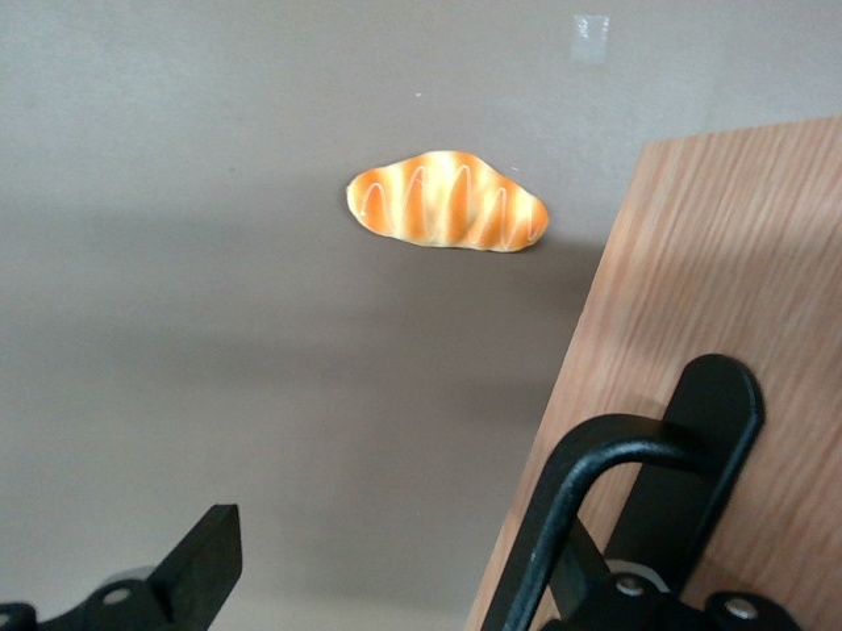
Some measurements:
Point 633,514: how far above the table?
Its height is 9.6 inches.
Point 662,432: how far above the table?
Its height is 10.0 inches.
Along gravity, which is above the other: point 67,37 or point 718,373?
It's point 718,373.
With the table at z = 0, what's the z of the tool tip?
The drop is 8.8 inches.
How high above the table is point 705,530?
It's 10.5 inches up.
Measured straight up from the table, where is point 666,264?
Its height is 8.3 inches.
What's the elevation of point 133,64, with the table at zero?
Its height is 0.0 inches.
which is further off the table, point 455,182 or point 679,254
It's point 679,254.
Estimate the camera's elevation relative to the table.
The camera is at 14.4 inches.
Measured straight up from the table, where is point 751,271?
Its height is 9.5 inches.
